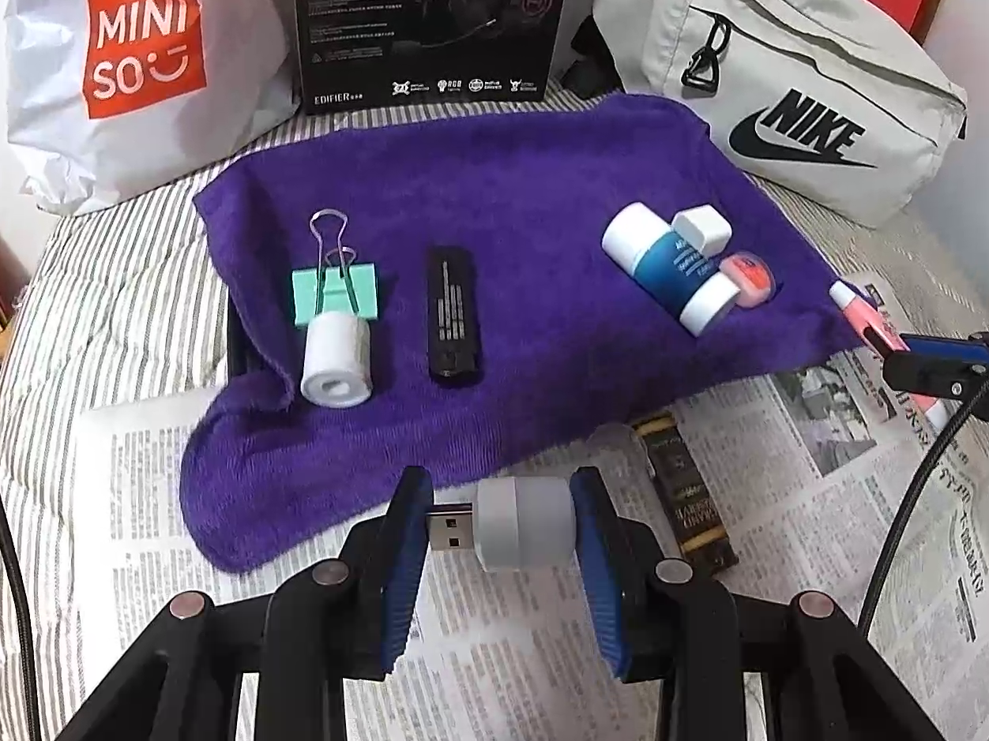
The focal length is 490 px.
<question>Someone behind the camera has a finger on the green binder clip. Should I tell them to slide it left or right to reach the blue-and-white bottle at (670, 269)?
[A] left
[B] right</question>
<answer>B</answer>
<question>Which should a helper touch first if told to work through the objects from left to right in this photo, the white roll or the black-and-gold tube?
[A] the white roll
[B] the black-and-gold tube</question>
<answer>A</answer>
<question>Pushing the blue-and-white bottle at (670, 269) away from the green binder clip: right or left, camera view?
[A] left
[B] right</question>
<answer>B</answer>
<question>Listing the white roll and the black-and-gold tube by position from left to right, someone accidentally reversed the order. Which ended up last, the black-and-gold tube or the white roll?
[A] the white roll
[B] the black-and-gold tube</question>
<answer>A</answer>
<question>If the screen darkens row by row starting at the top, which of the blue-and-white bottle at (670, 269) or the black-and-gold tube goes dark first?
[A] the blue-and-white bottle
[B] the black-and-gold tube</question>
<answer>A</answer>
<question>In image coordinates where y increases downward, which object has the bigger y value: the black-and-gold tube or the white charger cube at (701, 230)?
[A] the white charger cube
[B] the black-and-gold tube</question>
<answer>B</answer>
